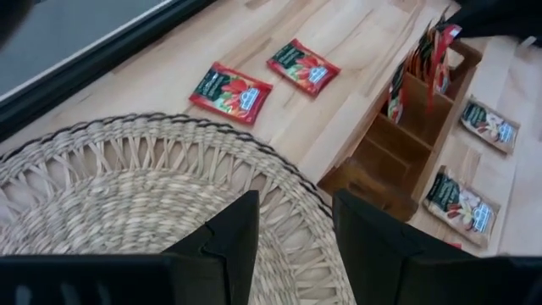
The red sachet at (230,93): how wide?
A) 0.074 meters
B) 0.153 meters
A
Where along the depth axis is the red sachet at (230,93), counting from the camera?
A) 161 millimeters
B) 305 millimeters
B
